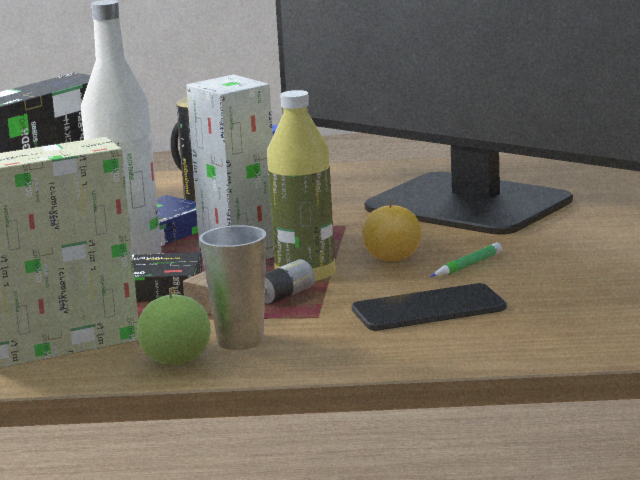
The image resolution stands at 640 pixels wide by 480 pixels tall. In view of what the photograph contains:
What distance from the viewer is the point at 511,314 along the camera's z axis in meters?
1.750

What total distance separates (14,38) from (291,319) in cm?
337.9

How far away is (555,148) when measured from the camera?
2.007 metres

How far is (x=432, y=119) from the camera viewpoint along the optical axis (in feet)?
6.906

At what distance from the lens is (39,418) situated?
161.7 centimetres

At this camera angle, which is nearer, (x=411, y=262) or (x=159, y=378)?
(x=159, y=378)

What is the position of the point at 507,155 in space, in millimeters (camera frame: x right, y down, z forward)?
(255, -115, 2319)

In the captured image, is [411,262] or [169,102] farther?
[169,102]

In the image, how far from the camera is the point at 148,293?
72.48 inches

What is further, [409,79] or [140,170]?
[409,79]

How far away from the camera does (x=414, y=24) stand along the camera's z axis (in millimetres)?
2081

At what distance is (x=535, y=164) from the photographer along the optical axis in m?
2.270

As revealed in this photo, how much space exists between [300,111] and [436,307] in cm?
26.4

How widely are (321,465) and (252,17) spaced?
230.1 cm

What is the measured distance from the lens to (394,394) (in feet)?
5.262

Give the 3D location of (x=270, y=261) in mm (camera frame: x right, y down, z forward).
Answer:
(-57, 25, 1949)

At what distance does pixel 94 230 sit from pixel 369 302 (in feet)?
0.986
